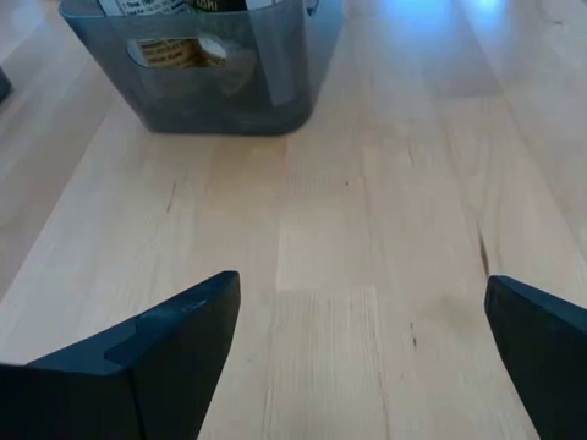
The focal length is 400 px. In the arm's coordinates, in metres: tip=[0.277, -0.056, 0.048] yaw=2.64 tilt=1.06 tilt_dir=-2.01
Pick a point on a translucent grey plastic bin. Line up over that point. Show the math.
Translucent grey plastic bin: pixel (179, 99)
Where the gripper would land: (364, 371)
Offset right in the picture ~ -0.102 m
Offset up in the picture ~ 0.156 m
Picture right, in the arm's axes = (cos(yaw), sin(yaw)) = (cos(2.64), sin(2.64)) = (-0.877, 0.481)
Picture up, in the arm's axes = (-sin(yaw), cos(yaw)) = (-0.481, -0.877)
Move = offset right * picture right + offset up * picture up = -0.102 * (-0.877, 0.481) + 0.156 * (-0.481, -0.877) = (0.014, -0.186) m
New position = tip + move = (0.277, -0.056) + (0.014, -0.186) = (0.291, -0.242) m
Length of the move = sqrt(0.014**2 + (-0.186)**2) = 0.187 m
Lined up before the move (within 0.02 m)? 0.187 >= 0.02, so no
